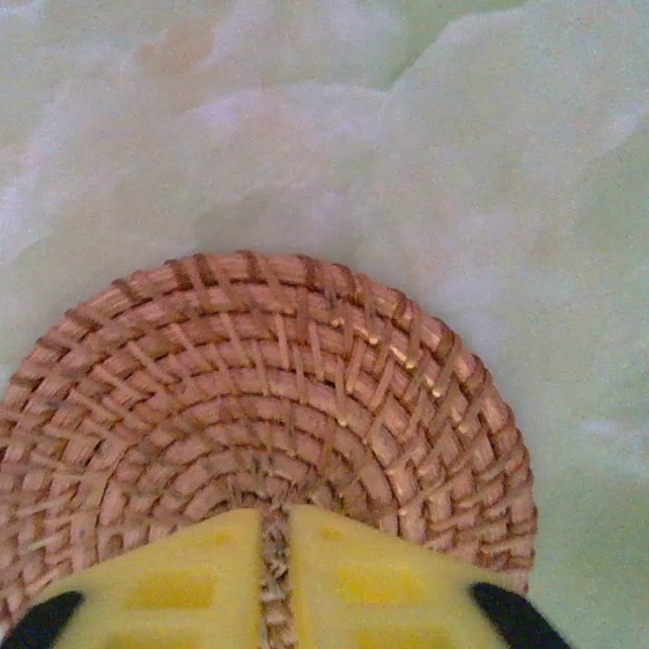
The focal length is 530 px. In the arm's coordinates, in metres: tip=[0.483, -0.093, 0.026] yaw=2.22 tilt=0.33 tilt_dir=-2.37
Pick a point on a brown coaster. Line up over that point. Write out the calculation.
Brown coaster: at (218, 384)
Where the gripper would land: (277, 504)
Gap right in the image ≈ -0.009 m
Gap up in the image ≈ 0.026 m
Image right, in the arm's axes = (cos(yaw), sin(yaw)) = (cos(2.22), sin(2.22)) = (-0.605, 0.797)
Image up, in the arm's axes = (-sin(yaw), cos(yaw)) = (-0.797, -0.605)
Move = gap right * image right + gap up * image up = -0.009 * (-0.605, 0.797) + 0.026 * (-0.797, -0.605) = (-0.015, -0.023) m
Target = tip + move = (0.483, -0.093) + (-0.015, -0.023) = (0.468, -0.116) m
Distance to move = sqrt((-0.015)^2 + (-0.023)^2) = 0.027 m
Lined up already (within 0.02 m)? 0.027 >= 0.02, so no
